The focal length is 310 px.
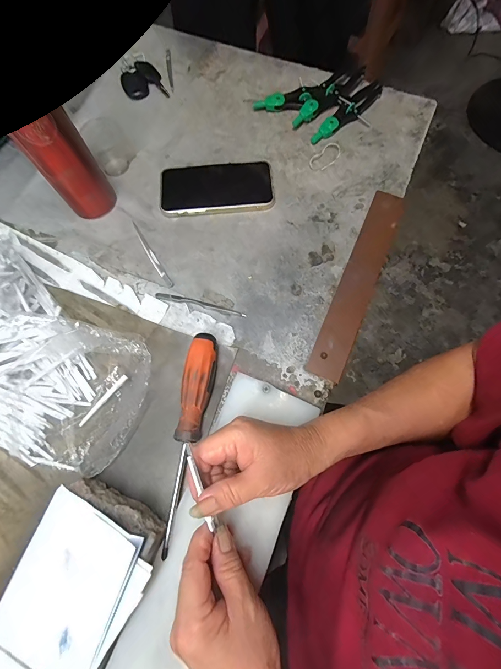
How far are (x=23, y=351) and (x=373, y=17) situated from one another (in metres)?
1.611

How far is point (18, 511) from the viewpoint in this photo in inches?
11.83

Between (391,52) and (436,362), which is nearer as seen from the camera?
(436,362)

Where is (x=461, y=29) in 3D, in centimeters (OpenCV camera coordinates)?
(99.7, -144.3, 147.0)

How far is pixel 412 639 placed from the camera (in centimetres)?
17.4

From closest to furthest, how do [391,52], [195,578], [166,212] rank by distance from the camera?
1. [195,578]
2. [166,212]
3. [391,52]

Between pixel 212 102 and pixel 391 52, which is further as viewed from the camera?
pixel 391 52

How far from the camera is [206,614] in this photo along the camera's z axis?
0.207 meters

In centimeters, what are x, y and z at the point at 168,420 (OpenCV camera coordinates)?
(-8.7, 9.1, 33.0)

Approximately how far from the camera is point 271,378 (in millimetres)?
333

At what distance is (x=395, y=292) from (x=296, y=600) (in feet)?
3.108

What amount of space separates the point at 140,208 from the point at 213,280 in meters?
0.148

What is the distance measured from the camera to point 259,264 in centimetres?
37.8

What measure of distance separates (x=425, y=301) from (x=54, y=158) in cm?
106.5

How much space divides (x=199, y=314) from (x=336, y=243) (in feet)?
0.622

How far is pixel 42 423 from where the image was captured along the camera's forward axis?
1.045 feet

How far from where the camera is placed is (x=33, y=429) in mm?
317

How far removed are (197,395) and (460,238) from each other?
1224 mm

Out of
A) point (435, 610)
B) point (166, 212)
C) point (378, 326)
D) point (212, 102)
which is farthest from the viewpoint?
point (378, 326)

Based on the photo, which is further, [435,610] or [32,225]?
[32,225]

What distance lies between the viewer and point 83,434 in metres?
0.320

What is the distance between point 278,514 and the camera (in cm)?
28.7

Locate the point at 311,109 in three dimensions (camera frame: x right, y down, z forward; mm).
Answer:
(85, -312, 431)
